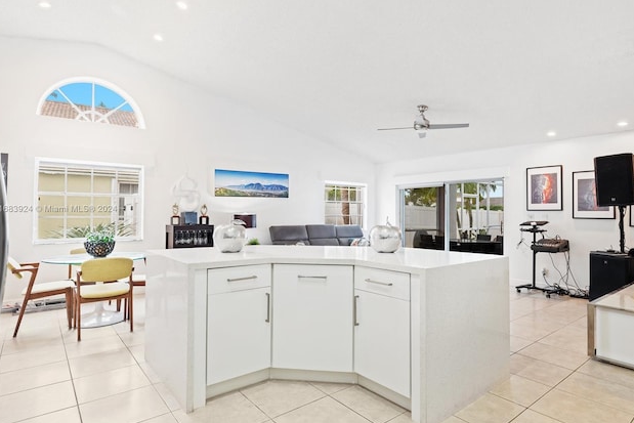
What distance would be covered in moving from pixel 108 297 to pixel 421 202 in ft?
19.8

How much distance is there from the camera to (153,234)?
549cm

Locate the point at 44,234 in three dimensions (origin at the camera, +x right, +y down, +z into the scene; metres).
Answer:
(-3.65, 0.30, 4.90)

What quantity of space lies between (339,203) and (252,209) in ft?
6.97

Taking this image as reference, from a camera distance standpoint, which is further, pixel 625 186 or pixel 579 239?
pixel 579 239

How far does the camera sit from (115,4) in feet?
13.1

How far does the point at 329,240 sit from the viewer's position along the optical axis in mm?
7147

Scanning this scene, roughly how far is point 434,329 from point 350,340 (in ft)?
1.88

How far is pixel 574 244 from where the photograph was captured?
5.42 metres

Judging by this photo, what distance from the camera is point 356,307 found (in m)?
2.30

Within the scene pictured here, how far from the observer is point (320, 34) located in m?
3.95

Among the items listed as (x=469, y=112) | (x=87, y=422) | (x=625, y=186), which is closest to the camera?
(x=87, y=422)

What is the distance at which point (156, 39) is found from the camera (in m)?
4.60

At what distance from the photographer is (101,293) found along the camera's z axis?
342 cm

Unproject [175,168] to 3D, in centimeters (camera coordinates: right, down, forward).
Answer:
(-221, -67, 572)

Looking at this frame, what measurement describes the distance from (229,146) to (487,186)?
15.0 feet

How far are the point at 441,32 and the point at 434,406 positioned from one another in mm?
3230

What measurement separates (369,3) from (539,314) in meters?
3.81

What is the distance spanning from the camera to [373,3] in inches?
132

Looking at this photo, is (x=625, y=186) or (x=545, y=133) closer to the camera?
(x=625, y=186)

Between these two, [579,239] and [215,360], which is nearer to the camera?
[215,360]

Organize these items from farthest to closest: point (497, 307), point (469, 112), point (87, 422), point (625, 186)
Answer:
point (469, 112) → point (625, 186) → point (497, 307) → point (87, 422)

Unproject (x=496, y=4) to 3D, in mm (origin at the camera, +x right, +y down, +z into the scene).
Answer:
(1489, -1720, 3064)
